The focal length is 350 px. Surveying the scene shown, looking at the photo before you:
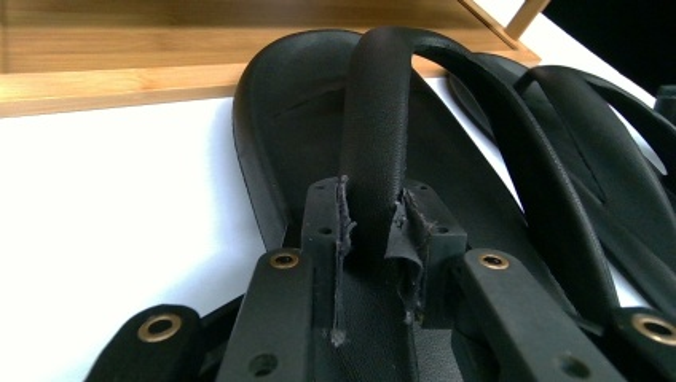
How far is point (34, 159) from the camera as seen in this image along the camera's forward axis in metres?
0.16

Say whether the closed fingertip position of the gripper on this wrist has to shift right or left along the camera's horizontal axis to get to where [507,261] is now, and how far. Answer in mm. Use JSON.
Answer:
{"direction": "right", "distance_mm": 26}

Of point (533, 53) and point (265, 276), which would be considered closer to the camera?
point (265, 276)

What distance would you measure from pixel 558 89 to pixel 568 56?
0.858ft

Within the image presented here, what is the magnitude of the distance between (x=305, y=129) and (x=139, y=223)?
0.313 feet

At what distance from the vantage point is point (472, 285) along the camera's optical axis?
0.218 ft

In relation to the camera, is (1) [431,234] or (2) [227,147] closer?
(1) [431,234]

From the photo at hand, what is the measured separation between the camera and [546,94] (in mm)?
245

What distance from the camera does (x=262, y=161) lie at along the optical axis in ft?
0.50

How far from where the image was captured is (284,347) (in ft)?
0.17

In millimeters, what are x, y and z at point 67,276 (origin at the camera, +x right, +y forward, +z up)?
(-106, 134, -33)

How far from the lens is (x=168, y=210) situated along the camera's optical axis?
161 millimetres

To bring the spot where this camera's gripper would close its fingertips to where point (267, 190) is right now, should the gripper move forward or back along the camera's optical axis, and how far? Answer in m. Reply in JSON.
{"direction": "forward", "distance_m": 0.027}

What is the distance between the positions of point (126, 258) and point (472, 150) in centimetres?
20.1

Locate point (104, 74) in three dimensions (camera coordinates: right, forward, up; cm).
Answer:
(-12.6, 18.6, 6.4)

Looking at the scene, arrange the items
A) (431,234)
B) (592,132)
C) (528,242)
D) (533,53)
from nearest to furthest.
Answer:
(431,234) < (528,242) < (592,132) < (533,53)

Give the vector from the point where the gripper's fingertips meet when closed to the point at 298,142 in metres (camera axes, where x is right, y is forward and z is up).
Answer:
(-0.031, 0.075, 0.034)

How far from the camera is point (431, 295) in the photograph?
8.0cm

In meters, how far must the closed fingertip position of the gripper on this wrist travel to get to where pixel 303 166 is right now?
0.07

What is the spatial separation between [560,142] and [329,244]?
247 millimetres

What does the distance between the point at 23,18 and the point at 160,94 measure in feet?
0.31

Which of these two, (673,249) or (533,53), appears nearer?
(673,249)

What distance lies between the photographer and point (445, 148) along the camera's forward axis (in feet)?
0.73

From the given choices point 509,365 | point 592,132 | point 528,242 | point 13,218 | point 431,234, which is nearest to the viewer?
point 509,365

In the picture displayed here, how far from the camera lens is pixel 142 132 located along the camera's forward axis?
18.3 centimetres

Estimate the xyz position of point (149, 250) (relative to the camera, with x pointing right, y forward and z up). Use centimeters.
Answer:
(-8.2, 14.9, -2.6)

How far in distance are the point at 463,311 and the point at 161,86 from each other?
0.635 feet
